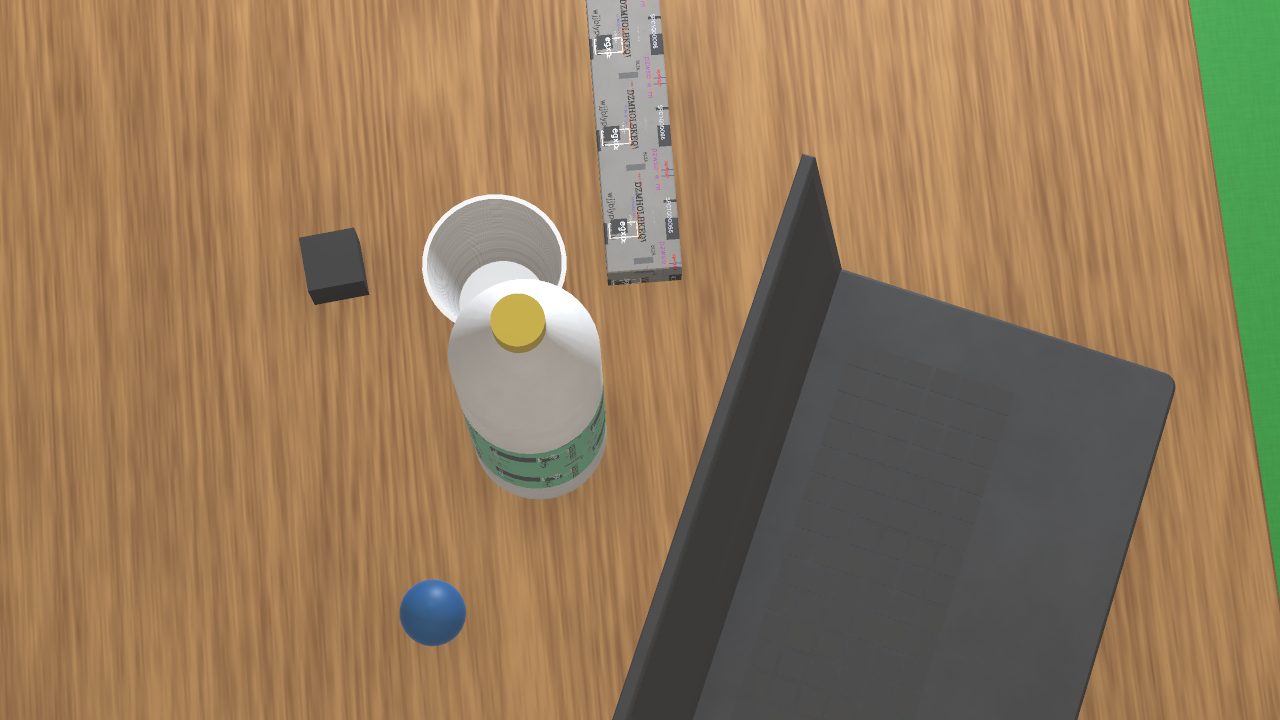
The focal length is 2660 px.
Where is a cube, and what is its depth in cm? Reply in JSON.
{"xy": [334, 266], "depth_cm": 174.5}
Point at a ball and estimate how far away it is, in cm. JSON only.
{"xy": [432, 612], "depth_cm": 168.8}
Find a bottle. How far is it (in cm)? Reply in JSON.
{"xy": [530, 387], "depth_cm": 149.5}
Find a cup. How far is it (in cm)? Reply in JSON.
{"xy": [489, 250], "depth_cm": 176.1}
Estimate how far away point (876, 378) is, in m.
1.75
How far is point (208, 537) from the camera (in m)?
1.74
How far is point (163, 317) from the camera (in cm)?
177.6
